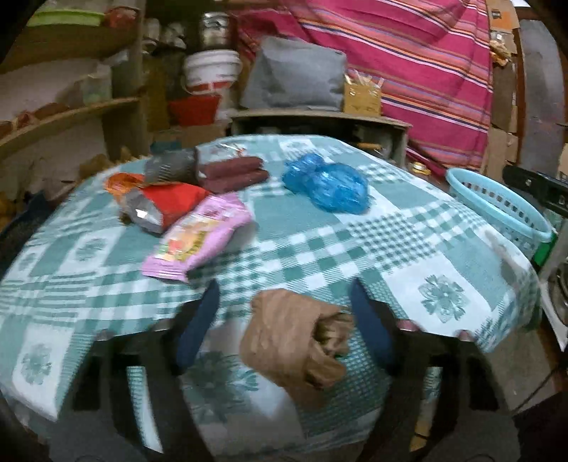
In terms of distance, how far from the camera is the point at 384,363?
6.2 centimetres

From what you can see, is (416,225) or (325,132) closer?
(416,225)

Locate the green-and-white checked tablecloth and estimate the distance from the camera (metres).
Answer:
(408, 249), 0.171 metres

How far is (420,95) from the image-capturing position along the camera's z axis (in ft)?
3.07

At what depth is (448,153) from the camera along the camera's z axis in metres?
1.11

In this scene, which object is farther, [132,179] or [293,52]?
[293,52]

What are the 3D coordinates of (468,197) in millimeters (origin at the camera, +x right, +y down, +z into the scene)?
(265, -42, 229)

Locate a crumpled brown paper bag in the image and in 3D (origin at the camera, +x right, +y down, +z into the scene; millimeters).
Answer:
(295, 341), at (4, 45, 77)

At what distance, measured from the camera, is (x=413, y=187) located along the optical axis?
0.28 meters

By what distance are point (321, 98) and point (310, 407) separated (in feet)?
3.23

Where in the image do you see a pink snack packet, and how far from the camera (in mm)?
(199, 238), 152 mm

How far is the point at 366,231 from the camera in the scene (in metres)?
0.20

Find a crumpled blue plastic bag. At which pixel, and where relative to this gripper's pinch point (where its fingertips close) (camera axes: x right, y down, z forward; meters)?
[327, 187], offset (0.045, -0.076, 0.092)

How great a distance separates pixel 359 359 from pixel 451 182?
31.9 cm

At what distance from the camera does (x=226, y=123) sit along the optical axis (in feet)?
2.54

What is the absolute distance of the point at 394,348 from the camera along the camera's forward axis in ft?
0.20

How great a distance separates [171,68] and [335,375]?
4.465ft

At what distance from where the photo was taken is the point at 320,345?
77mm

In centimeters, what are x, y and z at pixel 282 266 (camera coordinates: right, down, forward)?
(-0.1, 3.0, 16.3)

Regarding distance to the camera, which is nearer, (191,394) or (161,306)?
(191,394)

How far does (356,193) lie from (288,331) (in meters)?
0.17
